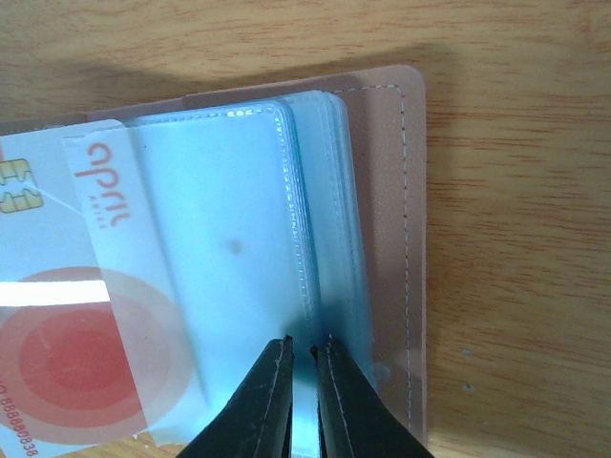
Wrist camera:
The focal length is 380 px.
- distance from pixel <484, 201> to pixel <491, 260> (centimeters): 1.3
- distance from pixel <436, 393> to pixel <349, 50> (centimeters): 8.4
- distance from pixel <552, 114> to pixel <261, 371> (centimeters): 7.5
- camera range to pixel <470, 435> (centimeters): 9.1
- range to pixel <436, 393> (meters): 0.092
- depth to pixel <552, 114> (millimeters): 72
